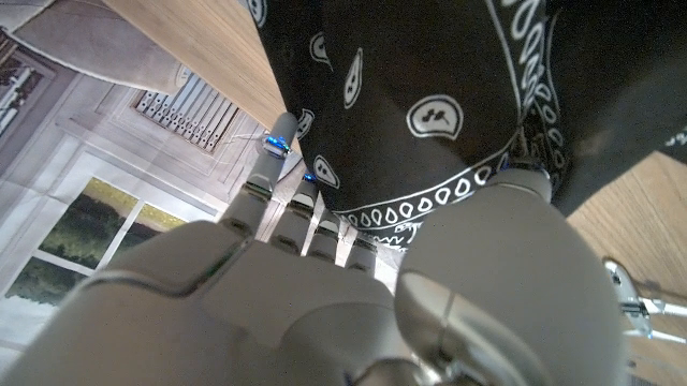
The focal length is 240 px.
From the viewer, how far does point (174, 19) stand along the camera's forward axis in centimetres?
30.9

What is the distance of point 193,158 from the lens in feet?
1.460

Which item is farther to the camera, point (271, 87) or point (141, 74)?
point (141, 74)

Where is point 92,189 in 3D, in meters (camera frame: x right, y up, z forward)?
(-0.419, 0.019, 0.392)

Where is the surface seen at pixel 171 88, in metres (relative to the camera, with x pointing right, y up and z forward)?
(-0.321, 0.190, 0.433)

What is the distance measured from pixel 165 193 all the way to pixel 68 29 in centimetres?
25.7

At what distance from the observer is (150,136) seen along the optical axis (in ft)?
1.385

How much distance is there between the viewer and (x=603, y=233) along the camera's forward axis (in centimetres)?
23.6

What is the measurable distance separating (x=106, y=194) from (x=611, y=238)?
2.247 feet

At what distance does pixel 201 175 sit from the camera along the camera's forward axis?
0.448 m

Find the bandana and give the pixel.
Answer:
(429, 75)

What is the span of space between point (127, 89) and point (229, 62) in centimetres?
22.5

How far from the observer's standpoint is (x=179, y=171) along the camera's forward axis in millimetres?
436

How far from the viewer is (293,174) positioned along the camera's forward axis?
0.513 m

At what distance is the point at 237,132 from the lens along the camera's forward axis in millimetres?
474

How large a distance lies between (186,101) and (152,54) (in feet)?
0.262

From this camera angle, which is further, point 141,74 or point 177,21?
point 141,74
